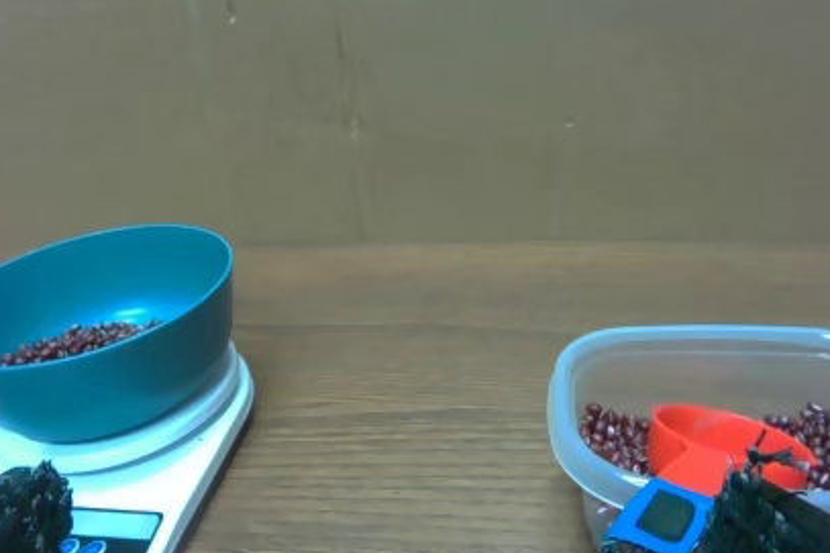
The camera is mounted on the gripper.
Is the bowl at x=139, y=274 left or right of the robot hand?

left

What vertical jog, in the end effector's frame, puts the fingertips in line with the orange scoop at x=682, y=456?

0.101 meters down

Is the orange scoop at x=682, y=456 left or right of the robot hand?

right

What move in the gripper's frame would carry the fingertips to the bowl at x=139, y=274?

0.179 meters left; 0.128 meters down; 0.339 meters forward

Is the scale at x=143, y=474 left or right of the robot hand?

left

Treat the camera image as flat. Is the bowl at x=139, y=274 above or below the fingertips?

above

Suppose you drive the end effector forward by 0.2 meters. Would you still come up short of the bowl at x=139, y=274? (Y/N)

Y

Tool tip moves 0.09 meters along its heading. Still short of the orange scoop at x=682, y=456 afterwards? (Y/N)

Y

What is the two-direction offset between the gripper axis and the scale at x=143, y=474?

0.134 meters left; 0.176 meters down

